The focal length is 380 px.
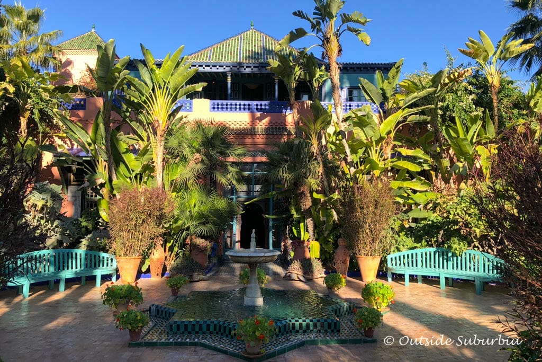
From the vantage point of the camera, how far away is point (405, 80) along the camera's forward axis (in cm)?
1387

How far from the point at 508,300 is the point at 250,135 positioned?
9.97 meters

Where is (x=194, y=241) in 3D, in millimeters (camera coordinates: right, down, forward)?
(-2218, 1765, 11164)

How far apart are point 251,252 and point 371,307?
249 centimetres

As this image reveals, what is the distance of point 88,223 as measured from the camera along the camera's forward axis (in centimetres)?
1183

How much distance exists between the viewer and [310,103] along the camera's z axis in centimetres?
1477

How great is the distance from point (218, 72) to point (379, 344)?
15.0 meters

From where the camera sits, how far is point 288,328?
6.06 meters

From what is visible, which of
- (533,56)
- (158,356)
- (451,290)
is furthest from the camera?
(533,56)

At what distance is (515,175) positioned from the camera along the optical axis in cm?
339

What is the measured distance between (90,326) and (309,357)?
12.1ft

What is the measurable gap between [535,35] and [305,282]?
14.8 meters

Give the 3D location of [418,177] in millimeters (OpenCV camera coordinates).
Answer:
(4637, -100, 12109)

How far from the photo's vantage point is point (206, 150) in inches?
455

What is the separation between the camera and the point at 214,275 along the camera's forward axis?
11.4 meters

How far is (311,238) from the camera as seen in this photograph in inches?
453

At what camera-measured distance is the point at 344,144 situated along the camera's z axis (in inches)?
442

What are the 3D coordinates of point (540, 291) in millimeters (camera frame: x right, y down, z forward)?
(2328, 952, 3330)

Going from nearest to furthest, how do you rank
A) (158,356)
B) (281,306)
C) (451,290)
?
(158,356) < (281,306) < (451,290)

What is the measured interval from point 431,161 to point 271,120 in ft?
20.0

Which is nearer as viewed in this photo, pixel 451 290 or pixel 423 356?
pixel 423 356

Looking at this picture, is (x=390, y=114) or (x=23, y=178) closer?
(x=23, y=178)

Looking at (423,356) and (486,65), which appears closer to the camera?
(423,356)
